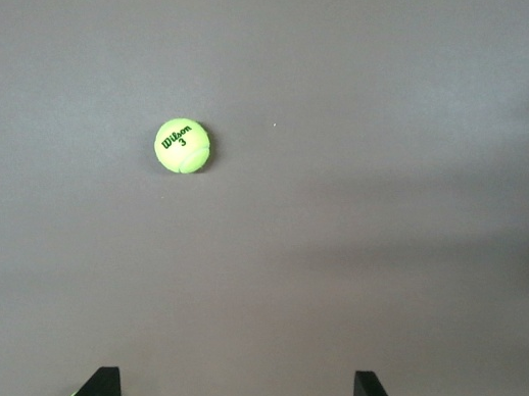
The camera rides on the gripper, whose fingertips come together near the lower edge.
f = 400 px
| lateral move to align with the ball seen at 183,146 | 8.7 centimeters left. |
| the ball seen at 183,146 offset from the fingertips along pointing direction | 33.2 centimeters. |
